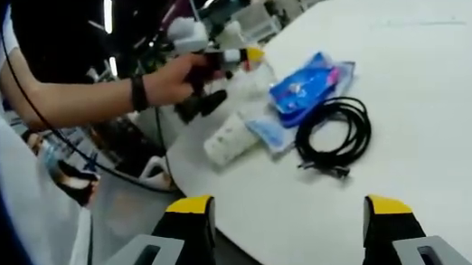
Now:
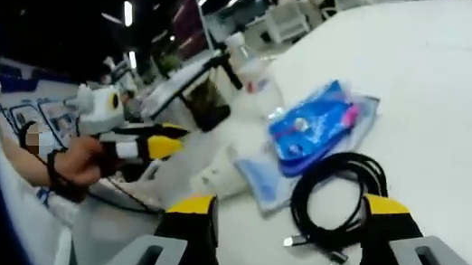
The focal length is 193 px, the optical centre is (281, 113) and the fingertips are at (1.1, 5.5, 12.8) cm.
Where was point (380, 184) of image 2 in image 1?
[364, 119]
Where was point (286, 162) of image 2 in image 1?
[286, 116]
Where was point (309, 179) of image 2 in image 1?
[307, 125]
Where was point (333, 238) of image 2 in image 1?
[333, 158]
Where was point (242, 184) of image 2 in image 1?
[253, 138]
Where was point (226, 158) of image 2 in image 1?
[237, 118]
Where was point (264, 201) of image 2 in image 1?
[274, 146]
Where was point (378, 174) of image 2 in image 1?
[362, 111]
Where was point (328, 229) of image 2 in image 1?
[328, 151]
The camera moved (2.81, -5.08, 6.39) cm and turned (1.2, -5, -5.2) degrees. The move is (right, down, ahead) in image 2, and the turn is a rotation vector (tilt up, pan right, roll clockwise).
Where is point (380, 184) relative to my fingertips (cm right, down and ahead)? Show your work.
Same point in image 1: (364, 119)
Lens distortion: too large to triangulate
Estimated depth ≈ 16.1 cm
Right of the camera ≈ 9.7 cm
Down from the camera ≈ 7.0 cm
Offset = (right, down, depth) − fingertips = (9.7, 7.0, 16.1) − (1.1, 5.5, 12.8) = (8.6, 1.5, 3.3) cm
Between the fingers? no
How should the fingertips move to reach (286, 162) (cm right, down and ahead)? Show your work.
Same point in image 1: (286, 116)
Lens distortion: small
Corrected for the turn = (286, 116) rotated by (-1.2, 5, 5.2) degrees = (302, 121)
Parallax in y = 121 − 162 = -41 px
Pixels from centre = 121 − 113 = 8 px
Depth = (focal length × move down − pixels from centre × move ahead) / parallax = (193 × (-5.08) − 8 × 6.39) / (-41) = (-980.44 − 51.12) / (-41) = -1031.56 / (-41) = 25.2 cm
Right of the camera = (x − centre x) × depth / focal length = (286 − 281) × 25.2 / 193 = 0.7 cm
Down from the camera = (y − centre y) × depth / focal length = (162 − 113) × 25.2 / 193 = 6.4 cm
Offset = (right, down, depth) − fingertips = (0.7, 6.4, 25.2) − (1.1, 5.5, 12.8) = (-0.4, 0.9, 12.4) cm
Between the fingers? no
